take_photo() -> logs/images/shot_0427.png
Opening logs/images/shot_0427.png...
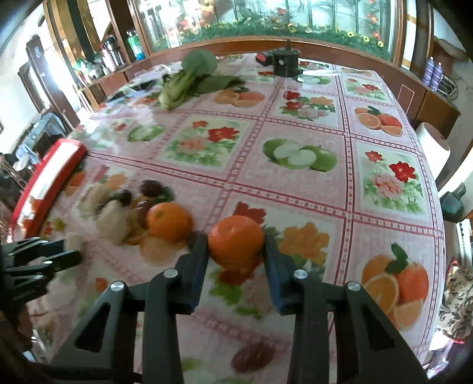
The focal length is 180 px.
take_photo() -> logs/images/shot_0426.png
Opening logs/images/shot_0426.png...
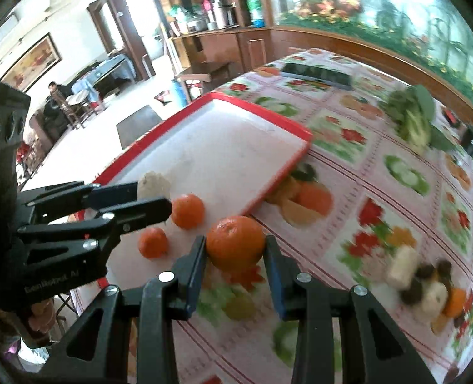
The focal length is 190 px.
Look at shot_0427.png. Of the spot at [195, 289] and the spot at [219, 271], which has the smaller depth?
the spot at [195, 289]
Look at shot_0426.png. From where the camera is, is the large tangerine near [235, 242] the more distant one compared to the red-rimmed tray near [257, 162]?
no
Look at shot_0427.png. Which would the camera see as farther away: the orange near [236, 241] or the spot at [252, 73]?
the spot at [252, 73]
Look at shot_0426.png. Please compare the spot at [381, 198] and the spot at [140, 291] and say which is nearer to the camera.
the spot at [140, 291]
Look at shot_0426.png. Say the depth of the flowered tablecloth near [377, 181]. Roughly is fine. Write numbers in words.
nineteen centimetres
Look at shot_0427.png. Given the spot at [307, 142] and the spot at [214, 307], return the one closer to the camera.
the spot at [214, 307]
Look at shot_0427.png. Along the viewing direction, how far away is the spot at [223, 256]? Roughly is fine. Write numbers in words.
ten centimetres
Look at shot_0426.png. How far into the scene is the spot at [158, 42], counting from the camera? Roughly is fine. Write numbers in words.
three hundred twelve centimetres
